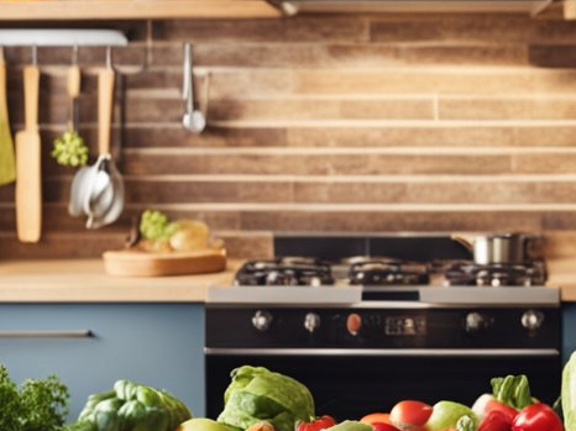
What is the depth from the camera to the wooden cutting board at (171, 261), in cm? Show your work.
Edges: (102, 263), (227, 263)
Physical size across the line of sight ≈ 35.7 cm
Apparent size = 227 - 102 = 125 px
Focal length ≈ 1630 px
Distance from the camera = focal length * physical size / apparent size = 1630 * 35.7 / 125 = 465.5 cm
